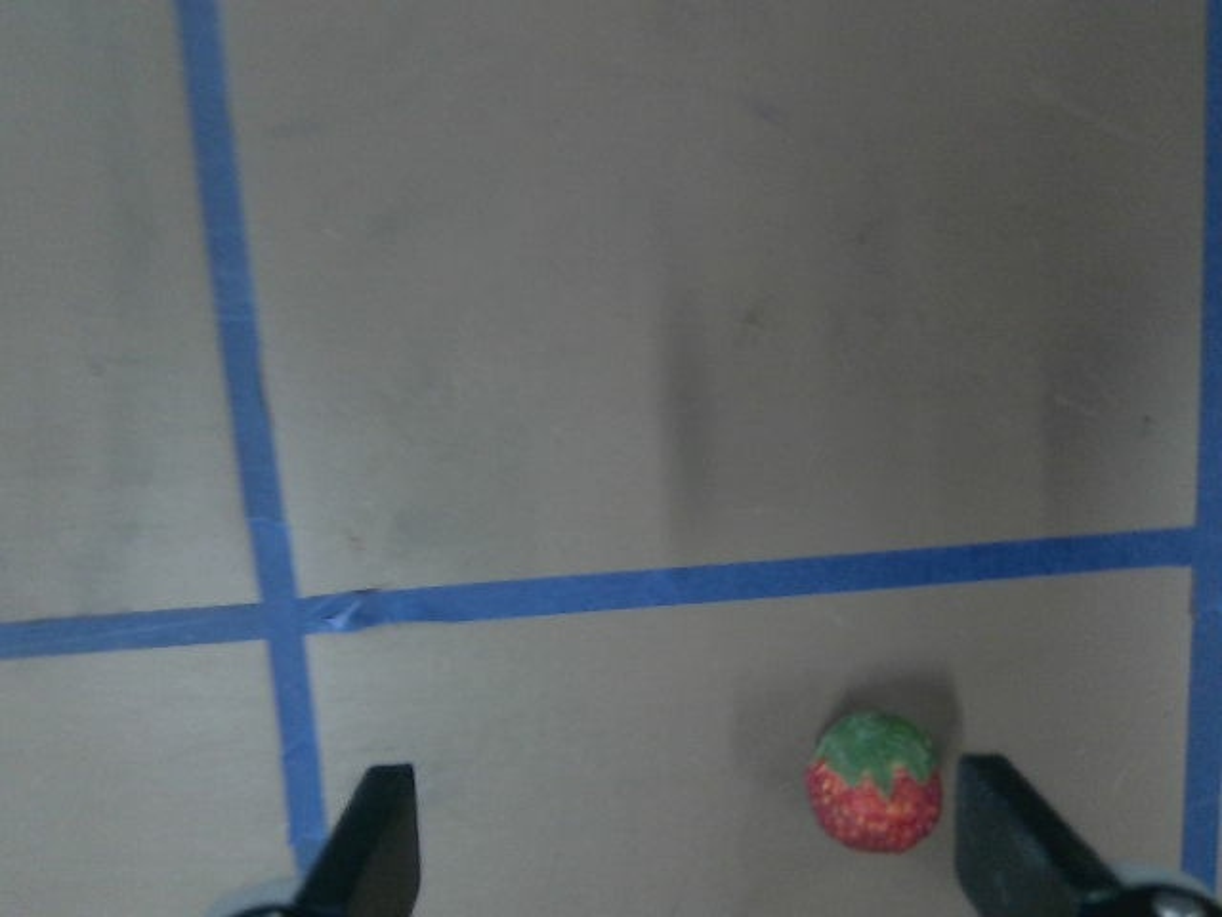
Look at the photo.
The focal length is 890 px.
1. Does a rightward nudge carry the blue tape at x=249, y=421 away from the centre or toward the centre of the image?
Toward the centre.
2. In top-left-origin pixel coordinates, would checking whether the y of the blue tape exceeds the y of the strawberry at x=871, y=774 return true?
No.
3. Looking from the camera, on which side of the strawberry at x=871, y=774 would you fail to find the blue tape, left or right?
Right.
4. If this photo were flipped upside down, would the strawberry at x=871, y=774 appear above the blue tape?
Yes.
